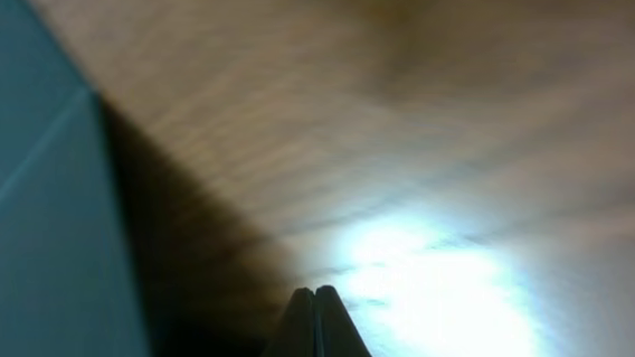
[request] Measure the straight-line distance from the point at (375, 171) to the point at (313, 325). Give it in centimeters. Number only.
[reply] 8.5
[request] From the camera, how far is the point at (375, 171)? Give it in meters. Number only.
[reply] 0.147
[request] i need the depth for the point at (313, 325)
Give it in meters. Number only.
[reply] 0.073
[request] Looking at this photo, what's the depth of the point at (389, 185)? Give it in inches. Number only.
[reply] 5.8
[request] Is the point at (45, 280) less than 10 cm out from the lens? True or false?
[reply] false
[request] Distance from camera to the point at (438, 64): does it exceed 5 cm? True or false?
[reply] true
